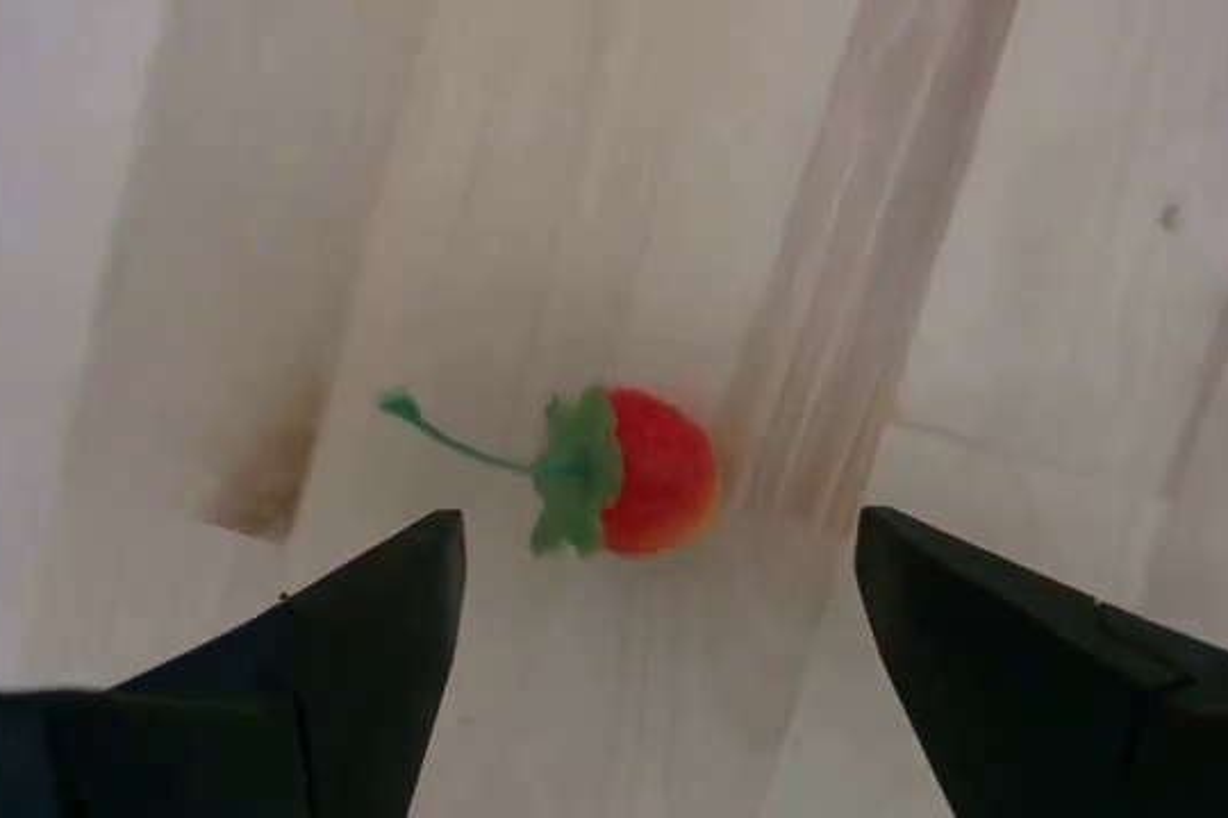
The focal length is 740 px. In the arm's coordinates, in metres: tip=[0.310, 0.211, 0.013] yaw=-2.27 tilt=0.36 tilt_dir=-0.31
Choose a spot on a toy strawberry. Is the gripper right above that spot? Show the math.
Toy strawberry: at (631, 473)
Going straight down, the gripper lands at: (659, 539)
Error right in the picture ≈ -0.004 m
Error up in the picture ≈ 0.010 m
Picture right, in the arm's axes = (cos(yaw), sin(yaw)) = (cos(-2.27), sin(-2.27)) = (-0.644, -0.765)
Picture up, in the arm's axes = (-sin(yaw), cos(yaw)) = (0.765, -0.644)
Move = error right × picture right + error up × picture up = -0.004 × (-0.644, -0.765) + 0.010 × (0.765, -0.644) = (0.010, -0.003) m
Target = tip + move = (0.310, 0.211) + (0.010, -0.003) = (0.320, 0.208) m
Distance to move = √(0.010² + (-0.003)²) = 0.010 m
Lined up (within 0.02 m)? 0.010 < 0.02, so yes
